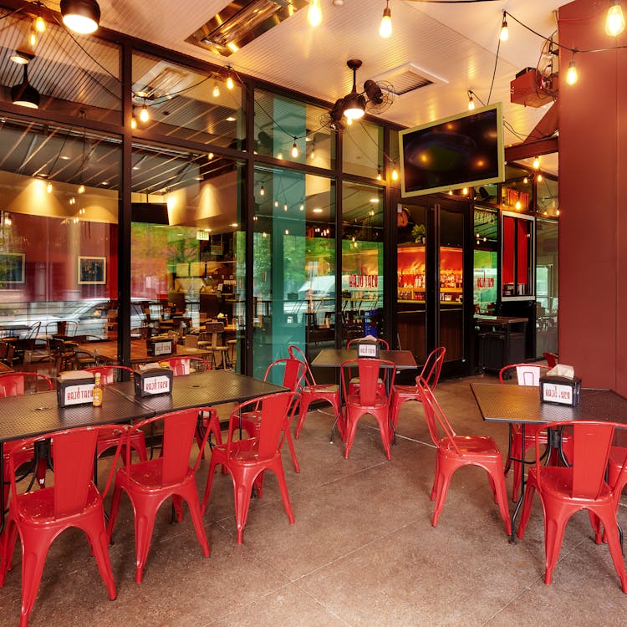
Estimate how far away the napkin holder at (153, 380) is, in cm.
333.6
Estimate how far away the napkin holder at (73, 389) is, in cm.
306.1
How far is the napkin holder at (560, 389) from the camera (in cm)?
316.0
